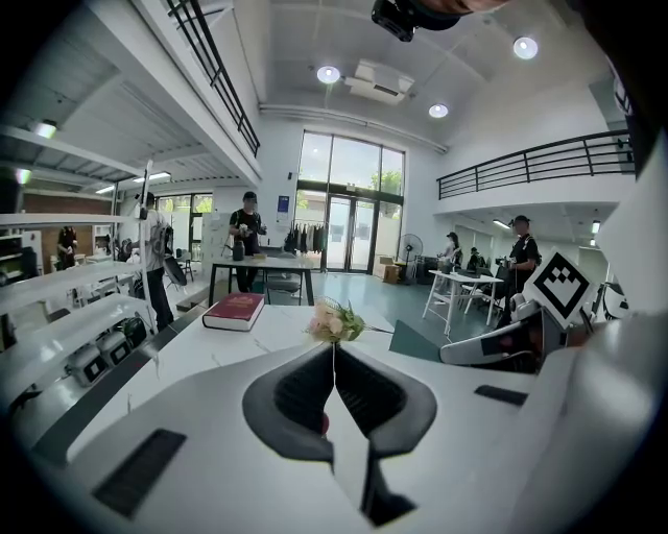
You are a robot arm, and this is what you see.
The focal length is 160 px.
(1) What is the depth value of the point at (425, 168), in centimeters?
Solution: approximately 449.4 cm
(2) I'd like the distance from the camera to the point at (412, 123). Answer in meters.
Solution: approximately 3.856 m
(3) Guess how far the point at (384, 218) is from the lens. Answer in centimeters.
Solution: approximately 488.5 cm
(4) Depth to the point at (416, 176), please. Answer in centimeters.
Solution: approximately 450.8 cm
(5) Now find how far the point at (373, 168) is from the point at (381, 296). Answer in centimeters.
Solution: approximately 401.0 cm
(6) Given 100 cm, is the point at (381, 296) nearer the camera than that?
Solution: no
